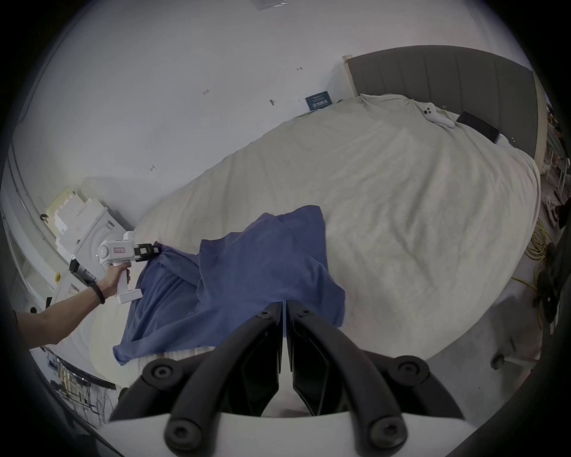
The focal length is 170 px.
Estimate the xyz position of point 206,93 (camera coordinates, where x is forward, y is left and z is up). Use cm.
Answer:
(77.0, 50.3, 86.1)

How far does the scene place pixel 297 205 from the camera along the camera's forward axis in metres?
0.35

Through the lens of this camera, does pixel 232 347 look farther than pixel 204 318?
No

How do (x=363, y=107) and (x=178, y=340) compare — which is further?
(x=363, y=107)

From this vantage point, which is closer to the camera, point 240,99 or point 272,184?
point 272,184

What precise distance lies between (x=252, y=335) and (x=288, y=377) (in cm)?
16.4

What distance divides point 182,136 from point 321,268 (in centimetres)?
122.1

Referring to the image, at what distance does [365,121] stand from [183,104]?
3.515ft

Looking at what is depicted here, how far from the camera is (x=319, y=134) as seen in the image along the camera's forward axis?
569 mm

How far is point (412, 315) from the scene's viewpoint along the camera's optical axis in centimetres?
14.2

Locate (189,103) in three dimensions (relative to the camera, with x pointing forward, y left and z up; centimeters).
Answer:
(77.7, 62.0, 80.9)

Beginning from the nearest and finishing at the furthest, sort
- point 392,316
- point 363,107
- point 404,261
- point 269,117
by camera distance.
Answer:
point 392,316, point 404,261, point 363,107, point 269,117

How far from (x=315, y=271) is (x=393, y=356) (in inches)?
5.80

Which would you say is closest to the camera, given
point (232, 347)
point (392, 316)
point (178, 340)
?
point (232, 347)

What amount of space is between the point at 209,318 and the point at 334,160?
1.454 feet

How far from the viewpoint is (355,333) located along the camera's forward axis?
16.2 centimetres

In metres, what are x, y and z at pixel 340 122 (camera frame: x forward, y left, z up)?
(0.580, -0.224, 0.435)

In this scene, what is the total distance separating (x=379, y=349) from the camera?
13.8 centimetres

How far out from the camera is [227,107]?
870 millimetres

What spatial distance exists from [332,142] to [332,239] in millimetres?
372

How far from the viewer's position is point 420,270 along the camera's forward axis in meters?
0.17

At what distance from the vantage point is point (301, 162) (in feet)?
1.53

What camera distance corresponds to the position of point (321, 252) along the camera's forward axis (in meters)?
0.25
